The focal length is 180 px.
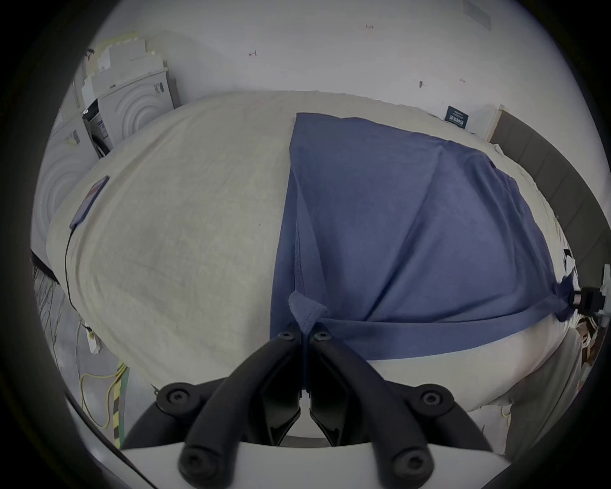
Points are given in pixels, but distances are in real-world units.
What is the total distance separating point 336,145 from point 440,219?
0.608 feet

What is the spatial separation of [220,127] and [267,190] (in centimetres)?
28.5

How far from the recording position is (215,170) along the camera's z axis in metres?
0.220

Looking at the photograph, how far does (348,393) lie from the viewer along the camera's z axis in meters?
0.052

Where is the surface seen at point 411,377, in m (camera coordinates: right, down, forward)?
(0.079, 0.099, 0.096)

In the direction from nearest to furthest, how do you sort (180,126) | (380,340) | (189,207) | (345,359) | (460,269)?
(345,359) → (380,340) → (460,269) → (189,207) → (180,126)

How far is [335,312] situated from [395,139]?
355 mm

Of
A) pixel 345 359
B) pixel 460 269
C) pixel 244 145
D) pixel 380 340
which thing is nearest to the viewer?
pixel 345 359

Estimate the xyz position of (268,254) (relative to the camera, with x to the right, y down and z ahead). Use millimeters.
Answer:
(-32, 8, 149)

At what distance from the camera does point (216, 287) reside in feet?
0.427

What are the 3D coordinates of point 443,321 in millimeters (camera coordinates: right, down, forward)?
(118, 66, 118)

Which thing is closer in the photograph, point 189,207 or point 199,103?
point 189,207

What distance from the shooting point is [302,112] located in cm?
37.9

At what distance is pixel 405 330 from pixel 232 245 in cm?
16.0

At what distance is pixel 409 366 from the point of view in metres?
0.101

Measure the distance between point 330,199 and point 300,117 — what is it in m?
0.280

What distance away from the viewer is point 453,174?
0.810 feet

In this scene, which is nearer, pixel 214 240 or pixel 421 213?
pixel 214 240

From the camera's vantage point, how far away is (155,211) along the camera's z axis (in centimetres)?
17.7

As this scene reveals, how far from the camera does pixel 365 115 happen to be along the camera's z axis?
40.1 centimetres

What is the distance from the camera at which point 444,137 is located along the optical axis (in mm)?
407

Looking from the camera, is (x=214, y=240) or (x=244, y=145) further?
(x=244, y=145)

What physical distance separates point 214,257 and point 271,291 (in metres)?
0.062
